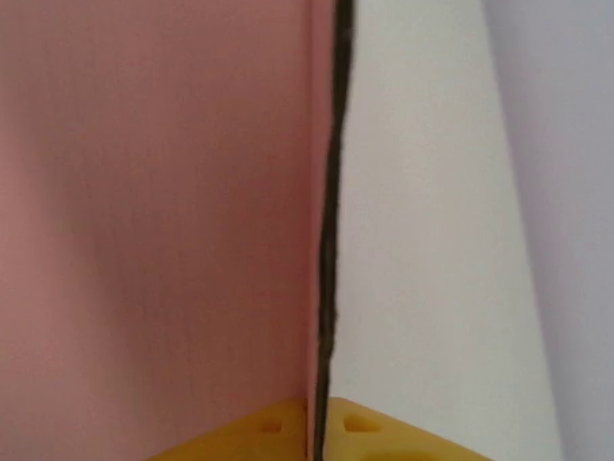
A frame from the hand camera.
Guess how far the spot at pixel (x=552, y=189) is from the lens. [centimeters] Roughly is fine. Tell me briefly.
The estimated depth of the spot at pixel (x=552, y=189) from the camera is 41 cm.
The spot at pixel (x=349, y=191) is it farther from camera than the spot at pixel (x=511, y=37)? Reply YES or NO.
NO.
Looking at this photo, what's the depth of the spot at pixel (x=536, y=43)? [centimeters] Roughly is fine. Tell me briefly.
From where the picture was taken, the spot at pixel (x=536, y=43) is about 38 cm away.
